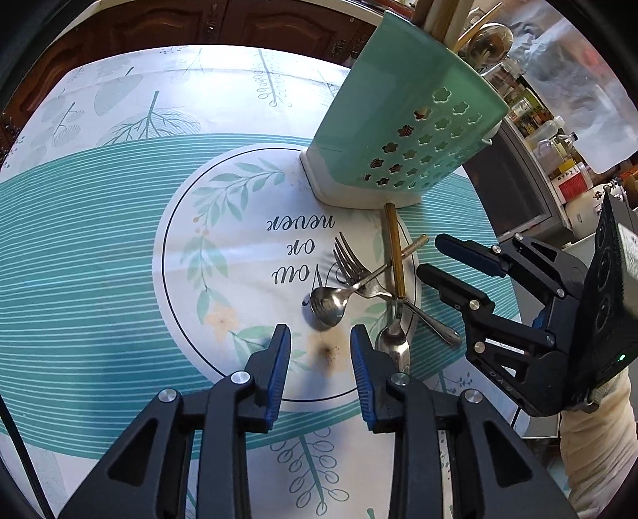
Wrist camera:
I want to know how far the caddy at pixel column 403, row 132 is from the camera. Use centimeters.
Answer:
Around 11.9 centimeters.
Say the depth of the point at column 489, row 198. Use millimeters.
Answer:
Around 558 millimeters.
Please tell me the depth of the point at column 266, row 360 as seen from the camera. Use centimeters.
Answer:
Around 9.0 centimeters.
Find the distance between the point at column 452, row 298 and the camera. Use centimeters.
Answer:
Around 14.5 centimeters.
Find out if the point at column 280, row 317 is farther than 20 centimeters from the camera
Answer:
No.
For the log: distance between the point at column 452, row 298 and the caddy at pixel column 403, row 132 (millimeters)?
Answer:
Around 109 millimeters.
